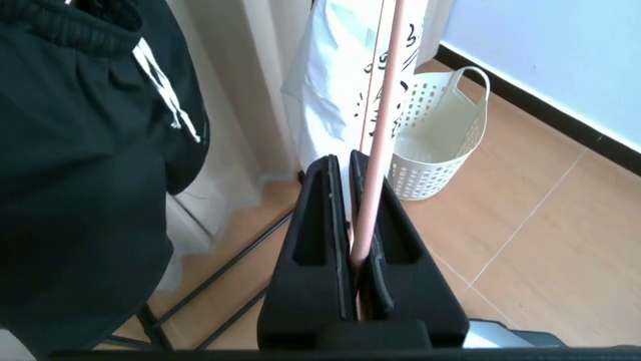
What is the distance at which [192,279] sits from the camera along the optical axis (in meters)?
1.210

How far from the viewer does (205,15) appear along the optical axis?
762 millimetres

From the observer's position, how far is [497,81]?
1507 millimetres

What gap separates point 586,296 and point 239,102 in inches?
50.75

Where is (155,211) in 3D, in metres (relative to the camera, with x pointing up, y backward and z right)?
(-0.048, -0.508, -0.249)

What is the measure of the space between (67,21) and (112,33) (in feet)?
0.142

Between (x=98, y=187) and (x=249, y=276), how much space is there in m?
0.877

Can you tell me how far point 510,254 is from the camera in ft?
3.834

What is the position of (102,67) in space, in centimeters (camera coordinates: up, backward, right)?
(12.7, -36.9, -24.1)

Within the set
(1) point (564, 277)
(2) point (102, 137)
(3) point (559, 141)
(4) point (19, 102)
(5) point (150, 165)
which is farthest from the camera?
(3) point (559, 141)

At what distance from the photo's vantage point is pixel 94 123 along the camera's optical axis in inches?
14.56

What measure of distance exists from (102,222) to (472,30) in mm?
1589

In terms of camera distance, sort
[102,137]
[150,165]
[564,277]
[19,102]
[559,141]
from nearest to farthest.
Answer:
[19,102] < [102,137] < [150,165] < [564,277] < [559,141]

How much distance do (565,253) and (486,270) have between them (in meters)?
0.294

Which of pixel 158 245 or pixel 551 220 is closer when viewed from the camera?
pixel 158 245

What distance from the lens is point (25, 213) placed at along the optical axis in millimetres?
329

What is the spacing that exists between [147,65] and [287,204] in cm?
95.5

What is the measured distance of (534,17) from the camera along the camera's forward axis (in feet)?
4.026

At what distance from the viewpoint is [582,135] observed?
1357 mm

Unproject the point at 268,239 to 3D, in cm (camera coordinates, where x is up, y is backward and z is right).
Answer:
(-22.6, -126.8, -18.2)

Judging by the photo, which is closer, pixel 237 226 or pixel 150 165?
pixel 150 165

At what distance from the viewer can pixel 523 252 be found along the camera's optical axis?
45.94 inches

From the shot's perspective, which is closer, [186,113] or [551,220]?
[186,113]
